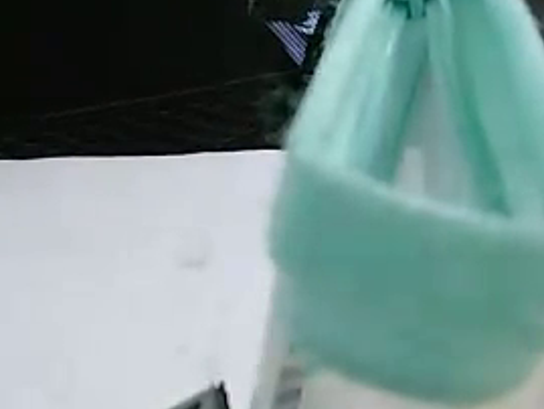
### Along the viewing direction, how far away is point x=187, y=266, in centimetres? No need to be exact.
44 cm

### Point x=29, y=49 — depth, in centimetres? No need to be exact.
68 cm

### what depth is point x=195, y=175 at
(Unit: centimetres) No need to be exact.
51 cm

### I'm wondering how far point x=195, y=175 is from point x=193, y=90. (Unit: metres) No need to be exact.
0.27 m

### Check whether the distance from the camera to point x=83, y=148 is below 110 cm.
Yes

